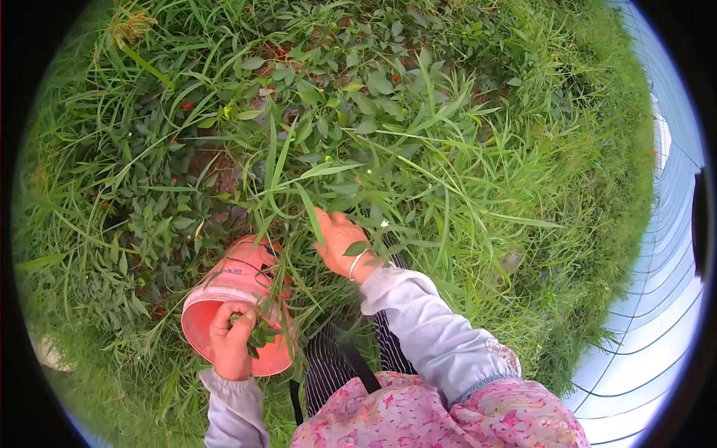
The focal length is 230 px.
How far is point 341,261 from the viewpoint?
0.334 meters

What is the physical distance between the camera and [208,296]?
37.9 centimetres

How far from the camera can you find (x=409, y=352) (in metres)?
0.286

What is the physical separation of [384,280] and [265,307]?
28.4cm

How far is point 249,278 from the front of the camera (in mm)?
484

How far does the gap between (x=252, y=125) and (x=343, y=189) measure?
278mm

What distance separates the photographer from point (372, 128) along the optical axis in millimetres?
383

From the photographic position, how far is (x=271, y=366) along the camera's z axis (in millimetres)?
509

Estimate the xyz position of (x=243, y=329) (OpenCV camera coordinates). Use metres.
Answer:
(-0.153, 0.137, 0.247)

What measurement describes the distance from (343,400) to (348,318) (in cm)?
52.8

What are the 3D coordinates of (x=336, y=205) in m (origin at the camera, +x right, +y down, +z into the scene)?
(-0.043, -0.033, 0.406)

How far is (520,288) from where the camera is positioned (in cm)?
100.0

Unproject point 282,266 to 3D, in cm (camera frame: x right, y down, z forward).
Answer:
(-18.6, 9.9, 51.2)

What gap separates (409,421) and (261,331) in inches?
8.96

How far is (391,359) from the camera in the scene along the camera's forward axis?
1.249ft

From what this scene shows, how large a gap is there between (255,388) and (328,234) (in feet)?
0.885

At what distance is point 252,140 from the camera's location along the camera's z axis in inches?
16.92
